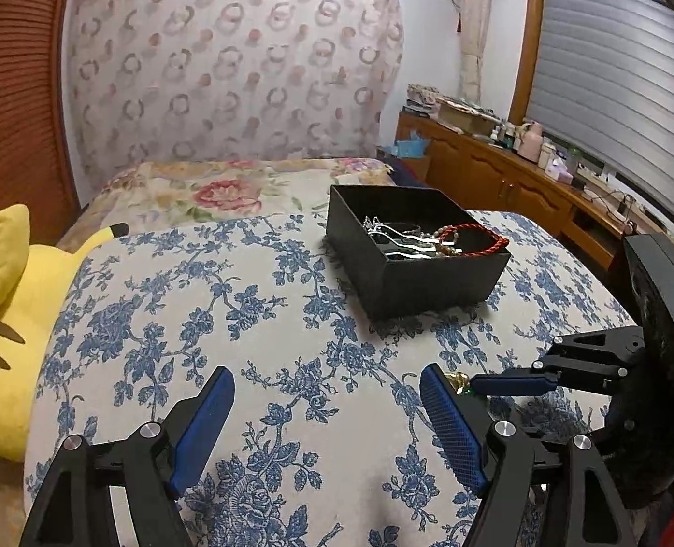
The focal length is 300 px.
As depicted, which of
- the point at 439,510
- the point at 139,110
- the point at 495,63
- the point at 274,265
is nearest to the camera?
the point at 439,510

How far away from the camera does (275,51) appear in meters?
1.515

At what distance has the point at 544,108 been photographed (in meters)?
1.366

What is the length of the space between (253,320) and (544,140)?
1980mm

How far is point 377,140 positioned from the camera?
7.010 ft

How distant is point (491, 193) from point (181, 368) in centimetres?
169.6

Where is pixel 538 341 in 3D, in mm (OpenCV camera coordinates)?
(191, 60, 228)

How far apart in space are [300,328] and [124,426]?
0.462 ft

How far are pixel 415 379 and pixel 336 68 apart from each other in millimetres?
2131

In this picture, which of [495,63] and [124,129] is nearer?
[124,129]

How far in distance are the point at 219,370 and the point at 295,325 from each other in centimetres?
10.7

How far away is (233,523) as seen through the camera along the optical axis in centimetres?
10.1

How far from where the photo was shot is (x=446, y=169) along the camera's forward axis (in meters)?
1.756

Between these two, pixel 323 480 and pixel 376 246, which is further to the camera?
pixel 376 246

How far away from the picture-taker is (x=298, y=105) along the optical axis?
5.930 feet

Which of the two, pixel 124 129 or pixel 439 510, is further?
pixel 124 129

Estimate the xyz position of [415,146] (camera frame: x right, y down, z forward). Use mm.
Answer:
(534, -865, 1841)

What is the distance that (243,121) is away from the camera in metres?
1.750

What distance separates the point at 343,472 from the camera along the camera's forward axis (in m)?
0.133

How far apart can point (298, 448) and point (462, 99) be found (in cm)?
217.4

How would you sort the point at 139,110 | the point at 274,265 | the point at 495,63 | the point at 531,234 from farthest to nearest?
1. the point at 495,63
2. the point at 139,110
3. the point at 531,234
4. the point at 274,265

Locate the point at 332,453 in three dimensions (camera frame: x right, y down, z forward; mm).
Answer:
(-2, 98, 142)

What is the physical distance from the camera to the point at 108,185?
933mm
